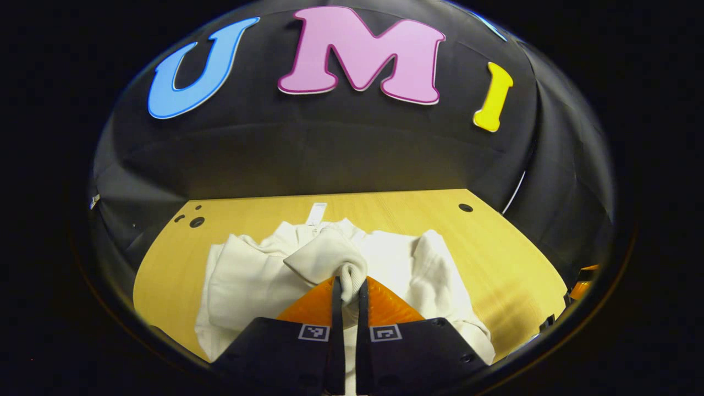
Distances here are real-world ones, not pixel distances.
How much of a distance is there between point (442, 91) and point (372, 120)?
0.210m

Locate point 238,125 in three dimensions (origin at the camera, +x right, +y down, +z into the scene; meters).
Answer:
(-0.245, -0.191, 0.294)

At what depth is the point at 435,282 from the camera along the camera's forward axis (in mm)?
229

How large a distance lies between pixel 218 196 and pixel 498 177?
106.8 centimetres

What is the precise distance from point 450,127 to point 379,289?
482mm

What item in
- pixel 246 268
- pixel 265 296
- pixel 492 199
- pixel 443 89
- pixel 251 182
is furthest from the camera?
pixel 492 199

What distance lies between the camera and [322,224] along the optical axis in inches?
15.32

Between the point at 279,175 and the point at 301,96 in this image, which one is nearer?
the point at 301,96

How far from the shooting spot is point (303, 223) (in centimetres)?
40.4

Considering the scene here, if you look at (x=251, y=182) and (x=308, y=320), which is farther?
(x=251, y=182)

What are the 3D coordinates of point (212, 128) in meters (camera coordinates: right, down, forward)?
(-0.317, -0.190, 0.276)

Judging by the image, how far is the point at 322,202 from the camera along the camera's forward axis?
0.480m

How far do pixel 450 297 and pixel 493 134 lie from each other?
604 millimetres

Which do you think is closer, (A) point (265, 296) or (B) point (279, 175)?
(A) point (265, 296)

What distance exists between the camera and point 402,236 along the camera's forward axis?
369mm

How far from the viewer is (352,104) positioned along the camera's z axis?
319 millimetres

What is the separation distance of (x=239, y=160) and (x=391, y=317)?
45.6cm

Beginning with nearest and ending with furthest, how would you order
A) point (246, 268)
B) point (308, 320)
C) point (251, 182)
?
point (308, 320) → point (246, 268) → point (251, 182)

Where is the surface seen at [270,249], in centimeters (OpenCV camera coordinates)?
(-15.7, 10.5, 30.6)

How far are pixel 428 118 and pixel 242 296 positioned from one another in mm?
568

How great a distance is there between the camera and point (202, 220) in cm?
36.6

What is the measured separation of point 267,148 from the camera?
0.358 metres

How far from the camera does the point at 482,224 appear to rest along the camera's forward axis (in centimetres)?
41.9
